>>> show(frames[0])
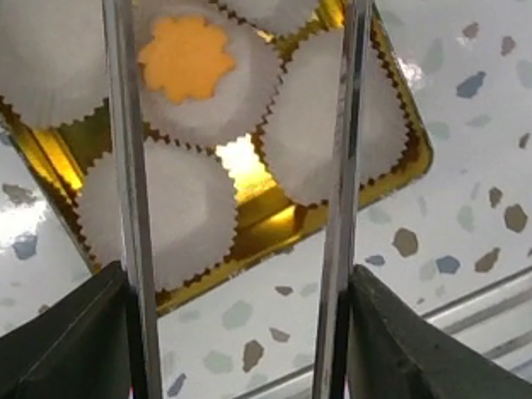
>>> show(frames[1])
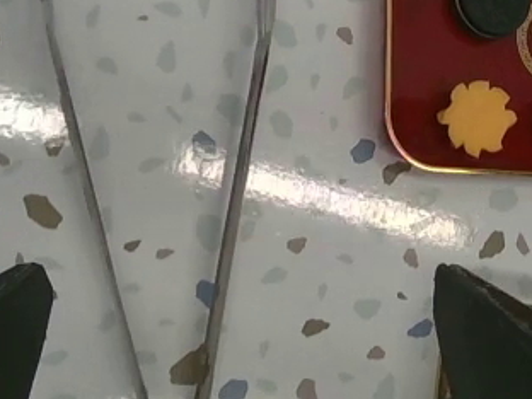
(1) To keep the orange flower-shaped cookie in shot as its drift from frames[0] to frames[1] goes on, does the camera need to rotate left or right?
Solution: right
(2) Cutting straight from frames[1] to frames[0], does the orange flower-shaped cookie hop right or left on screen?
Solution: left
